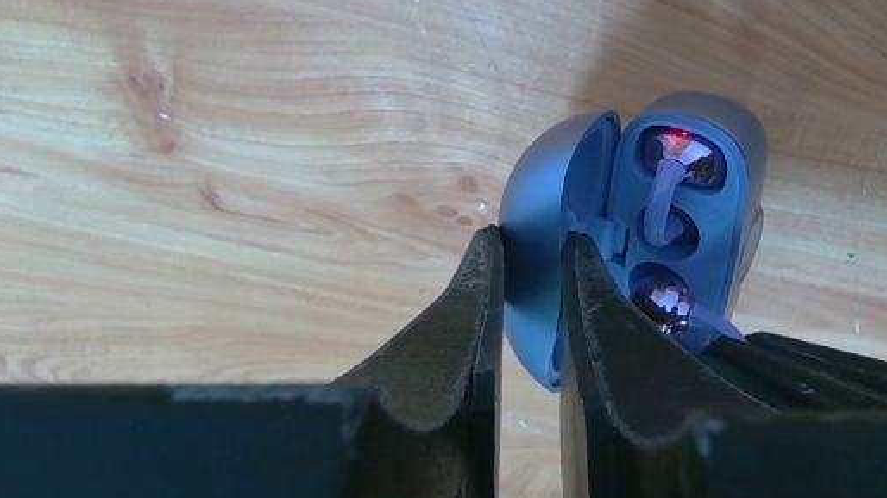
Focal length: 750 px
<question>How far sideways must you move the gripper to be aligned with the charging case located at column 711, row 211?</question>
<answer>right by 3cm</answer>
